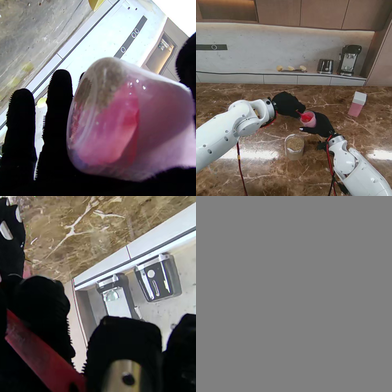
The spot at pixel (55, 300) or the spot at pixel (80, 229): which one is farther away from the camera? Tell me briefly. It would be the spot at pixel (80, 229).
the depth at the spot at pixel (20, 205)? Tell me briefly. I'd say 30.2 centimeters.
distance from the spot at pixel (53, 205) to the spot at pixel (85, 314)? Tell me briefly. About 48.6 centimeters apart.
If I'm looking through this camera, how far away is the spot at pixel (53, 205)? Tell me briefly. The camera is 32.8 centimeters from the spot at pixel (53, 205).
camera to the spot at pixel (77, 242) distance pls
Tell me briefly. Its depth is about 47.1 centimeters.
Checking: how far is the spot at pixel (85, 314) from my camera right now? Tell me briefly. 76.5 centimeters.
